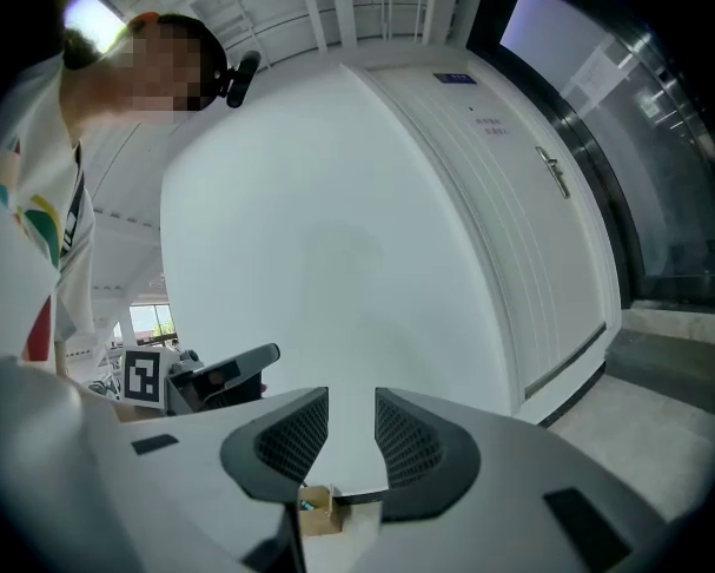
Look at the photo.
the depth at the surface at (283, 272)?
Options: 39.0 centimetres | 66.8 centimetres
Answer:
66.8 centimetres
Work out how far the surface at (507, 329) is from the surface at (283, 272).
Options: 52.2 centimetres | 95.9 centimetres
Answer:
95.9 centimetres
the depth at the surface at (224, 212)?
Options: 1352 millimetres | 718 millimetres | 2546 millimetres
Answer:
718 millimetres
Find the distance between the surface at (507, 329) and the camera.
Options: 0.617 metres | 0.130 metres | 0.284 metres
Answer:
0.617 metres
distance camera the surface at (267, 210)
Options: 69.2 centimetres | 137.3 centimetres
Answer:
69.2 centimetres
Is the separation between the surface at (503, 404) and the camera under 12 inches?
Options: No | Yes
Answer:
No
